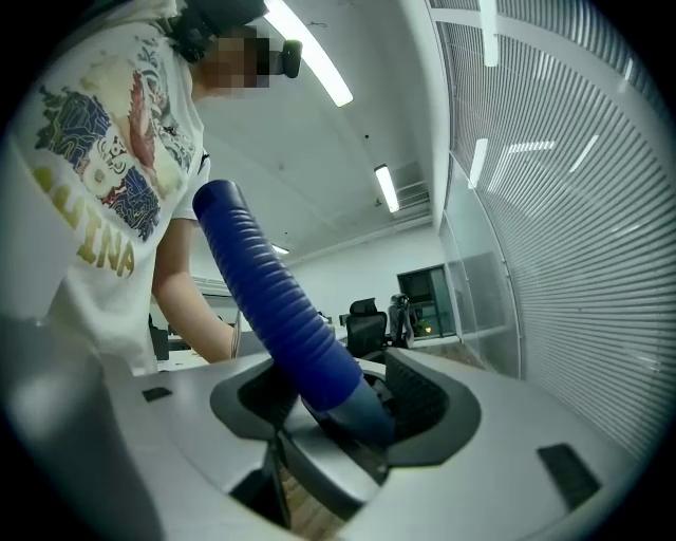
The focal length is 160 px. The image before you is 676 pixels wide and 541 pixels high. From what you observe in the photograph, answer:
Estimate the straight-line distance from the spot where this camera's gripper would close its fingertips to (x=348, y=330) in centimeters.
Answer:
174.4

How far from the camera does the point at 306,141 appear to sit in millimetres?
2137

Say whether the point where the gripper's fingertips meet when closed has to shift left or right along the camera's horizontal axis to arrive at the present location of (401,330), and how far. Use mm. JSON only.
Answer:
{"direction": "right", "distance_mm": 738}

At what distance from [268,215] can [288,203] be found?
65.6 centimetres

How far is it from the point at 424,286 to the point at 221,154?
5.089m

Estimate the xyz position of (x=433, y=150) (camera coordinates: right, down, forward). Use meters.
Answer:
(1.224, -1.610, 1.659)

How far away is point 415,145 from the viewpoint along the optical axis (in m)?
2.357

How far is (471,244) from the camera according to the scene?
1606 millimetres

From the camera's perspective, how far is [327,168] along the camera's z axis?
9.025 feet

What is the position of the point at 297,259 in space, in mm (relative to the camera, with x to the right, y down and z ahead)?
(-1520, -386, 5292)

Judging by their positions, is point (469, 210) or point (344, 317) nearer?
point (469, 210)

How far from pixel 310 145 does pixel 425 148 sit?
1.849 metres

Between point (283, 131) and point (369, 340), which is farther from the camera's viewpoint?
point (283, 131)

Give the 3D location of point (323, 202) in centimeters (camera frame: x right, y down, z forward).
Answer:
(-43.8, -163.7, 362.2)

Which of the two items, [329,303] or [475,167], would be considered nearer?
[475,167]

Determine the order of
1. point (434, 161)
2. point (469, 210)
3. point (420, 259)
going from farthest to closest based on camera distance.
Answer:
point (420, 259)
point (434, 161)
point (469, 210)

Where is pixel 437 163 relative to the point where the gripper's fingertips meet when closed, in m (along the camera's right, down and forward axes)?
(1.303, -1.511, 1.620)

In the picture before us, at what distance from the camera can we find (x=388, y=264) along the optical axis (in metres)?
4.112

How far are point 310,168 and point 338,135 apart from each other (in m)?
0.811

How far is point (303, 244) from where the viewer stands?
17.406 ft

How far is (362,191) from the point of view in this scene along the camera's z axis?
346.1cm

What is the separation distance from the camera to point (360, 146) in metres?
2.342

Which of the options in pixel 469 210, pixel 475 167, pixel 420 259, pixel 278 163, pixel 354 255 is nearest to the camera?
pixel 475 167

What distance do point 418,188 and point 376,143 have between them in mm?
1455

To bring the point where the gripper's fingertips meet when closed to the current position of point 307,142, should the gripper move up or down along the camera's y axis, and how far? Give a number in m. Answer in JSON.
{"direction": "up", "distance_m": 2.156}

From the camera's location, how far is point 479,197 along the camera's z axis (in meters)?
1.065

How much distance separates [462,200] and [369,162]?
6.332ft
